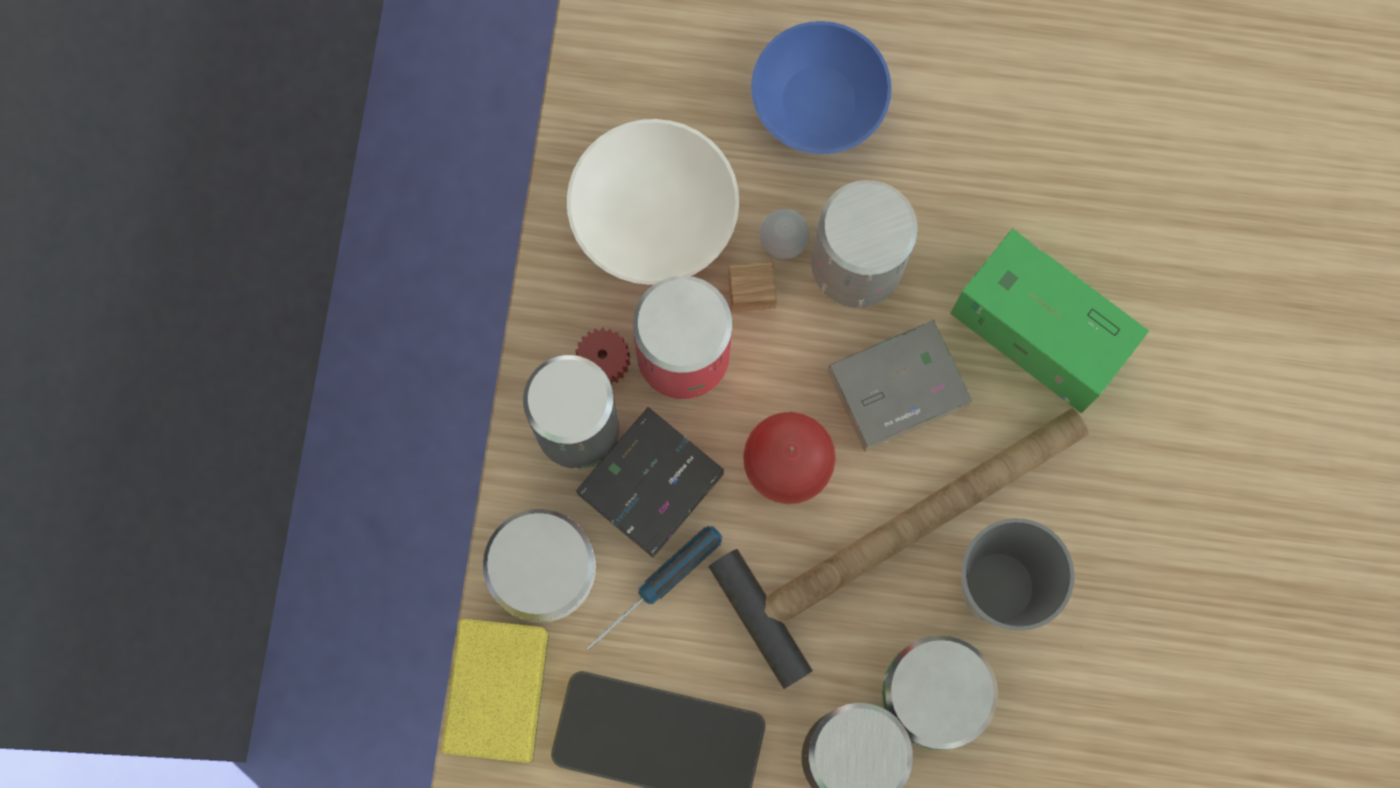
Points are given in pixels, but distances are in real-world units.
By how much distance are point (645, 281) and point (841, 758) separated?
404 mm

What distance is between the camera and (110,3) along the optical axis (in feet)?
5.188

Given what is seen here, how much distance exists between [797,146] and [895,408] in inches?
8.82

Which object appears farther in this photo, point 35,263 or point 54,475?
point 54,475

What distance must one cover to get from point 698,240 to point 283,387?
3.081 ft

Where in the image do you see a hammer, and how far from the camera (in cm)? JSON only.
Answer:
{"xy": [877, 546], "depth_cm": 149.0}

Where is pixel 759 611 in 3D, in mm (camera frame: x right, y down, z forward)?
(45, 166, 1479)

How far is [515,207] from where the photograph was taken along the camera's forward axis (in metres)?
2.555

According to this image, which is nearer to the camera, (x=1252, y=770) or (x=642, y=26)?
(x=1252, y=770)

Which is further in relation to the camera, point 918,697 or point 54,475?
point 54,475

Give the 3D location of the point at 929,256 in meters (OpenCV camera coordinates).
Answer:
(0.185, -0.111, 1.562)

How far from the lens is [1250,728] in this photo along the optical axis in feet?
4.882

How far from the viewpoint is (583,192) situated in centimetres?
155.4

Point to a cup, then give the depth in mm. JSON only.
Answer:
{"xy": [1017, 575], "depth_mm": 1507}

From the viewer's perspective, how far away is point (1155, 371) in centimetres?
154.4

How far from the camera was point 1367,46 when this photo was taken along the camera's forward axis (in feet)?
5.246

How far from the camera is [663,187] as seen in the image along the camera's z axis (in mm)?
1569

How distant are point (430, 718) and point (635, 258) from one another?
1.048 metres

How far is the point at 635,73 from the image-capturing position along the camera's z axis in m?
1.593
